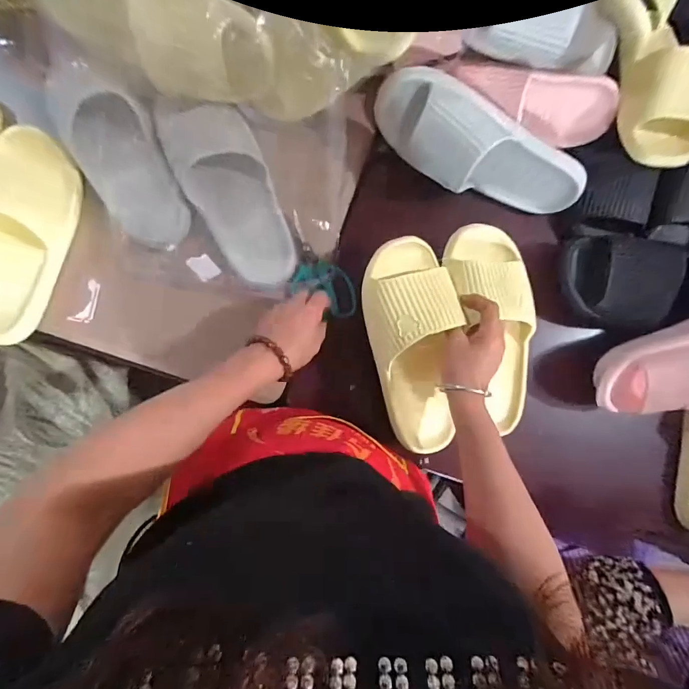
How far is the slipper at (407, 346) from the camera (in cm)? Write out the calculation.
Edge pixels: (393, 239), (447, 446)
Actual size across the view ≈ 24.7 cm
Size in the image = √((447 − 393)² + (446 − 239)²) = 214 px
Focal length ≈ 390 px
Depth = focal length × actual size ÷ size in the image = 390 × 24.7 ÷ 214 = 45.0 cm
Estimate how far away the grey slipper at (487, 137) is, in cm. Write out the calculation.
Edge pixels: (380, 87), (565, 209)
Actual size across the view ≈ 27.6 cm
Size in the image = √((565 − 380)² + (209 − 87)²) = 222 px
Depth = focal length × actual size ÷ size in the image = 390 × 27.6 ÷ 222 = 48.5 cm
